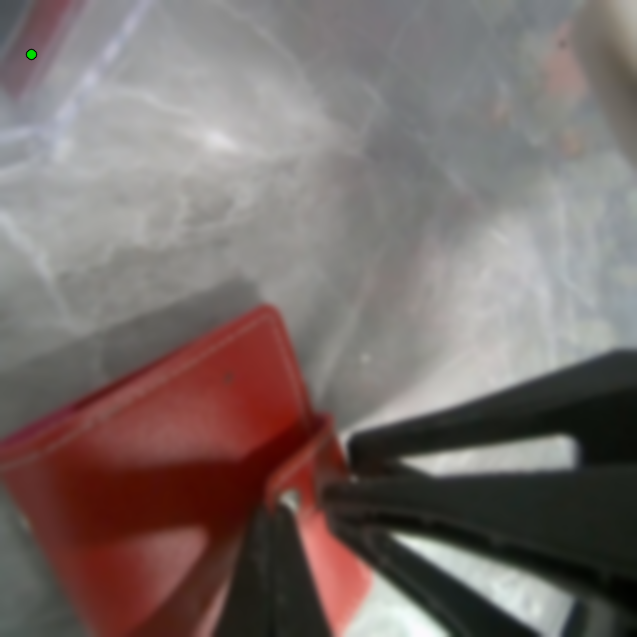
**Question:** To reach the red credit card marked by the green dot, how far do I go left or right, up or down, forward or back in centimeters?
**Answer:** left by 6.1, up by 10.3, forward by 4.7

